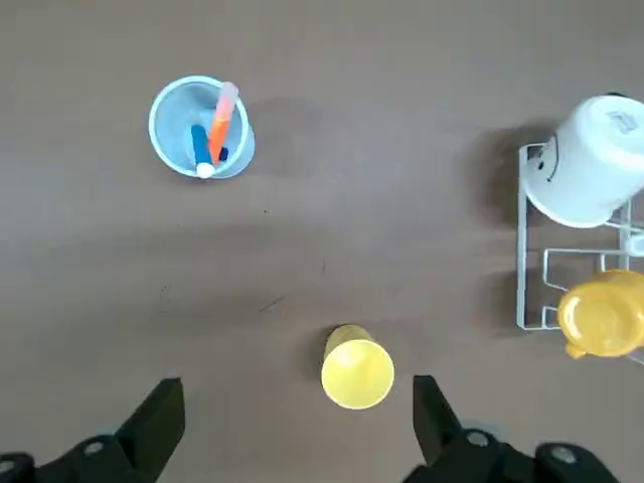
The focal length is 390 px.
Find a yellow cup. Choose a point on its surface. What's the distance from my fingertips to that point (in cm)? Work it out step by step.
Where the fingertips would meet: pixel (301, 379), depth ≈ 15.6 cm
Yellow cup: pixel (358, 373), depth ≈ 42.4 cm
Ahead = object depth - fingertip depth = 42.4 - 15.6 = 26.8 cm
Right of the fingertips ≈ 4.7 cm
Down from the fingertips ≈ 8.8 cm
Distance = √(ahead² + right² + down²) = √(26.8² + 4.7² + 8.8²) = 28.6 cm
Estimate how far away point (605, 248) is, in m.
0.48
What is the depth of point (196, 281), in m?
0.46
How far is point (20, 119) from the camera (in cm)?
43.3
